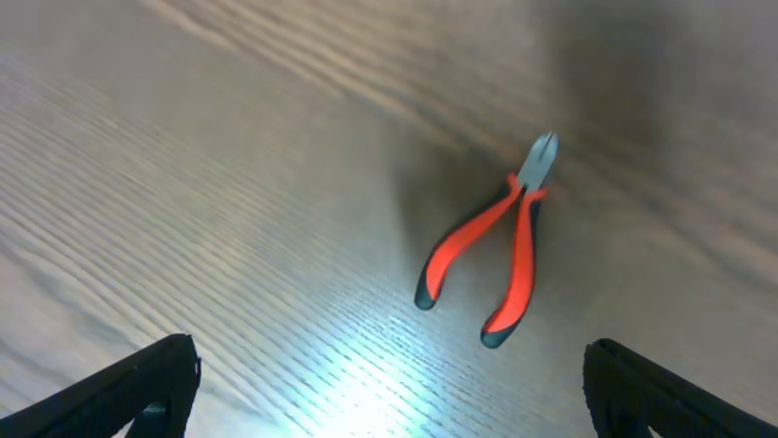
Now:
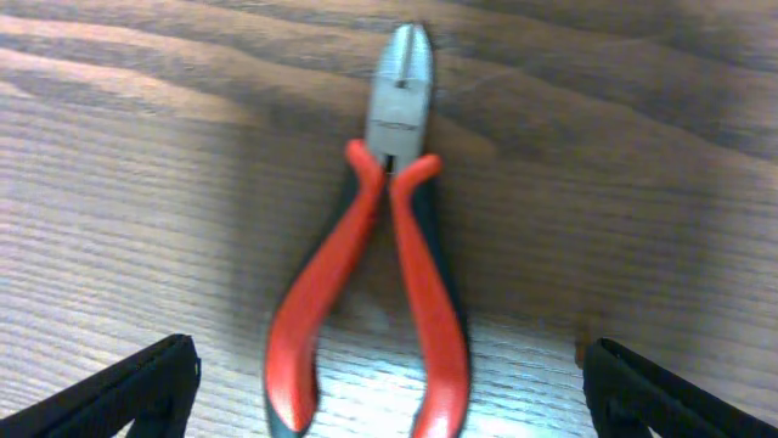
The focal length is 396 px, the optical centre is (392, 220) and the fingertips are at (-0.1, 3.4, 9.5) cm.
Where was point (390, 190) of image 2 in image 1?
[522, 199]
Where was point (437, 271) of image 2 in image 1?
[532, 243]
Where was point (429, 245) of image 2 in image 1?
[531, 231]
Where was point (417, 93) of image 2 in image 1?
[547, 163]
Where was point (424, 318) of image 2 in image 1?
[518, 266]
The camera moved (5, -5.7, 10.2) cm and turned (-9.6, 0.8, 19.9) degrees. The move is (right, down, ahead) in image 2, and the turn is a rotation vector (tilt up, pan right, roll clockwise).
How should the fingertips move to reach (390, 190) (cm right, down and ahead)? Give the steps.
Same point in image 1: (522, 199)
Lens distortion: small
Corrected for the turn = (522, 199) rotated by (9.6, -0.8, -19.9) degrees = (493, 89)
Shift in x = 493 - 390 = 103 px
Pixels from centre = 493 - 392 = 101 px
Depth = (focal length * move right - pixels from centre * move ahead) / shift = (396 * 5 - 101 * 10.2) / 103 = (1980 - 1030.2) / 103 = 949.8 / 103 = 9.2 cm
Right of the camera = (x - centre x) * depth / focal length = (390 - 392) * 9.2 / 396 = 0.0 cm
Down from the camera = (y - centre y) * depth / focal length = (190 - 220) * 9.2 / 396 = -0.7 cm
From the fingertips = (right, down, depth) - fingertips = (0.0, -0.7, 9.2) - (-0.1, 3.4, 9.5) = (0.1, -4.1, -0.3) cm
Would closing now pinch that exact spot? no
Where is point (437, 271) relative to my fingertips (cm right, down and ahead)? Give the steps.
Same point in image 1: (532, 243)
Lens distortion: small
Corrected for the turn = (532, 243) rotated by (9.6, -0.8, -19.9) degrees = (516, 129)
Shift in y = 129 - 271 = -142 px
Pixels from centre = 129 - 220 = -91 px
Depth = (focal length * move down - pixels from centre * move ahead) / shift = (396 * (-5.7) - (-91) * 10.2) / (-142) = (-2257.2 - (-928.2)) / (-142) = -1329 / (-142) = 9.4 cm
Right of the camera = (x - centre x) * depth / focal length = (437 - 392) * 9.4 / 396 = 1.1 cm
Down from the camera = (y - centre y) * depth / focal length = (271 - 220) * 9.4 / 396 = 1.2 cm
From the fingertips = (right, down, depth) - fingertips = (1.1, 1.2, 9.4) - (-0.1, 3.4, 9.5) = (1.2, -2.2, -0.1) cm
Would closing now pinch that exact spot? no
